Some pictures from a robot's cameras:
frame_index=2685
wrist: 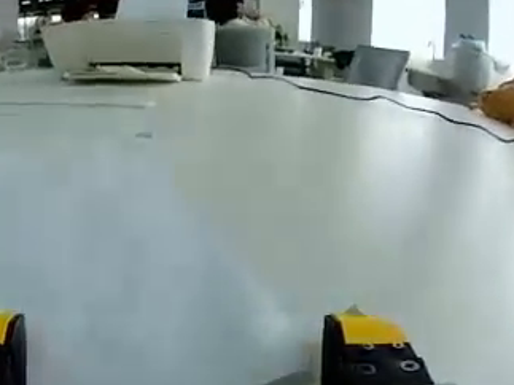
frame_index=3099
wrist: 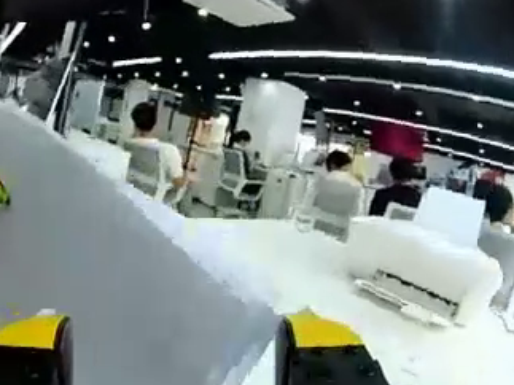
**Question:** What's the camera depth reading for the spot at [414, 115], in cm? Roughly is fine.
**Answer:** 589 centimeters

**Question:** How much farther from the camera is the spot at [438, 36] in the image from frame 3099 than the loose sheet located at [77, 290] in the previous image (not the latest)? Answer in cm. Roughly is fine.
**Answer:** 304 centimeters

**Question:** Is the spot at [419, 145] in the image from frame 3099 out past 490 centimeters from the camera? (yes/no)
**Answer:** no

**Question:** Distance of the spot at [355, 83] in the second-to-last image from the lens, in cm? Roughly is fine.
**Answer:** 157 centimeters

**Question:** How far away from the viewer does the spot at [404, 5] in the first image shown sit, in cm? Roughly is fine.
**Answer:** 298 centimeters

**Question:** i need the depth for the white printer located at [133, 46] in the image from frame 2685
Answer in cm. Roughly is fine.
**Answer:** 70 centimeters

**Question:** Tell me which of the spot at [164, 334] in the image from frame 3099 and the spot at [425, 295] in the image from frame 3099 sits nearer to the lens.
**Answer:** the spot at [164, 334] in the image from frame 3099

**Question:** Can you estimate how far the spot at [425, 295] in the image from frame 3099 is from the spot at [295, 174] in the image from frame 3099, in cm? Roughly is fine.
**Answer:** 299 centimeters

